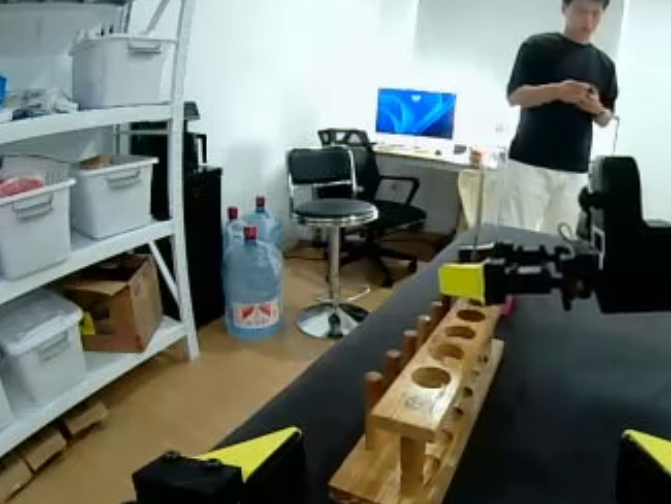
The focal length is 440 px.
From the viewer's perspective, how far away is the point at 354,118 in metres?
3.10

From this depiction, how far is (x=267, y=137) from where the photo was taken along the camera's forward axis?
2498 mm

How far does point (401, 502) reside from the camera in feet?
0.75

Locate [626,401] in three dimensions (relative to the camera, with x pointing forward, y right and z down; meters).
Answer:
(0.317, 0.261, 0.140)

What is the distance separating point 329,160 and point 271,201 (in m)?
0.81

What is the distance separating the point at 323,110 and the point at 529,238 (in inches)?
88.08

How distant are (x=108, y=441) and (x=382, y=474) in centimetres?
139.3

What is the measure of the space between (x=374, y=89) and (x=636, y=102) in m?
1.89

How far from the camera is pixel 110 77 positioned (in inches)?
46.79

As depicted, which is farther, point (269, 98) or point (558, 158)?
point (269, 98)

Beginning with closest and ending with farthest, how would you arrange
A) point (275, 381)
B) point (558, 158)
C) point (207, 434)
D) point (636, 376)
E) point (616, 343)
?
point (636, 376) → point (616, 343) → point (207, 434) → point (558, 158) → point (275, 381)

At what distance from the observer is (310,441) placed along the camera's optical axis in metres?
0.30

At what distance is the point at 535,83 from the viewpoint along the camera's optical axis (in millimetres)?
1425

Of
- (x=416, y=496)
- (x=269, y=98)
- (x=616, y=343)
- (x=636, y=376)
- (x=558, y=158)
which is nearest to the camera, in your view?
(x=416, y=496)

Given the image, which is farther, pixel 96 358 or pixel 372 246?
pixel 372 246

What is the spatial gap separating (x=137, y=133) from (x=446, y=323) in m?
1.84

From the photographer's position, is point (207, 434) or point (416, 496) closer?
point (416, 496)

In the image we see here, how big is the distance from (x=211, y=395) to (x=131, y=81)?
112.1 cm

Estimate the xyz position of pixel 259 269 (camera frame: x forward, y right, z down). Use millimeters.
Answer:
(1825, -326, 70)

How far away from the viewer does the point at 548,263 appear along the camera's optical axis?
290 mm

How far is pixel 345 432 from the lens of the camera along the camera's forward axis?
31.0cm

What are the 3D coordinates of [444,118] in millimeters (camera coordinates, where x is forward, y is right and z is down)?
(2842, 717, -928)

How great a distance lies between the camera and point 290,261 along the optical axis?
2.88m
